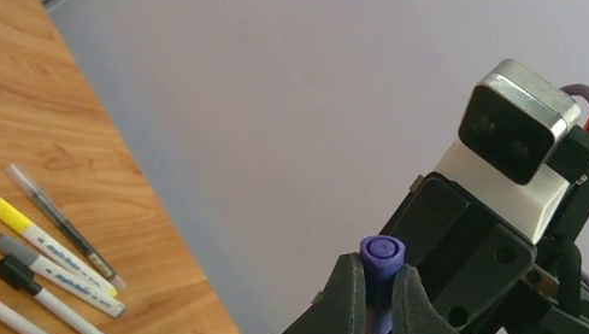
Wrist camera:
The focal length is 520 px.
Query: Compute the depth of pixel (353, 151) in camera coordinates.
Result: 71.8cm
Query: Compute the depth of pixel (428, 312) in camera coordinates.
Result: 9.9cm
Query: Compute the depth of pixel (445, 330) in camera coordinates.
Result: 8.9cm
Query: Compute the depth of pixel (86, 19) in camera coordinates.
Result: 80.6cm
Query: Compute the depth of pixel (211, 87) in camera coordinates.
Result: 76.4cm
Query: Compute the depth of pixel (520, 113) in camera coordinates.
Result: 20.1cm
